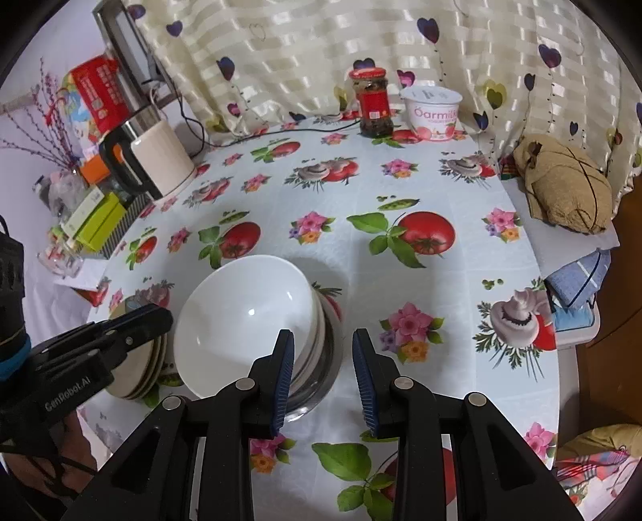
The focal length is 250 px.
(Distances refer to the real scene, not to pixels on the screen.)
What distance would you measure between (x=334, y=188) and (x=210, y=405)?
322 millimetres

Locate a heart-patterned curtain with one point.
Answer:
(321, 44)

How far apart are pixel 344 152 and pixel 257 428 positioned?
42.5cm

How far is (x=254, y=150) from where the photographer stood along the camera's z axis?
1.653 feet

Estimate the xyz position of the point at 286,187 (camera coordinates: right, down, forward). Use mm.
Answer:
(-53, -135, 373)

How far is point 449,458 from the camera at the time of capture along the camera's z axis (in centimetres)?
13.2

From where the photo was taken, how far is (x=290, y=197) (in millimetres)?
353

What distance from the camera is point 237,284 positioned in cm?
18.5

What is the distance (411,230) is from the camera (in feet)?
0.869

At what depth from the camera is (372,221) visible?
287 millimetres

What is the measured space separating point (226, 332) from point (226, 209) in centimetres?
27.1

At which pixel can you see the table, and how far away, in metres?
[462,281], 0.215 metres

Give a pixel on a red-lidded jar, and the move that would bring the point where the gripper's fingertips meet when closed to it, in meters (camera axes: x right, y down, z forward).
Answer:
(372, 102), offset (0.088, -0.327, 0.214)

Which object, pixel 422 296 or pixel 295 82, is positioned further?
pixel 295 82

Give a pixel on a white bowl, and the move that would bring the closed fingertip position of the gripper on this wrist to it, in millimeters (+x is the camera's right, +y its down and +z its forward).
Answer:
(245, 317), offset (-59, -2, 55)

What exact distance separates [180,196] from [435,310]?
1.793 ft

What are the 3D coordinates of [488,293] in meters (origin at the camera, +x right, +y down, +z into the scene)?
(0.163, 0.021, 0.200)

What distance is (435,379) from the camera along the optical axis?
6.87 inches

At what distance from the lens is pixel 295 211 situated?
33.2cm

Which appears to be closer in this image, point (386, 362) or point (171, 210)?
point (386, 362)

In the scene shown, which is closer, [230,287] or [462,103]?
[230,287]

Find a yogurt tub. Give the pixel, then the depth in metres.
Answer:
(433, 114), 0.317 metres
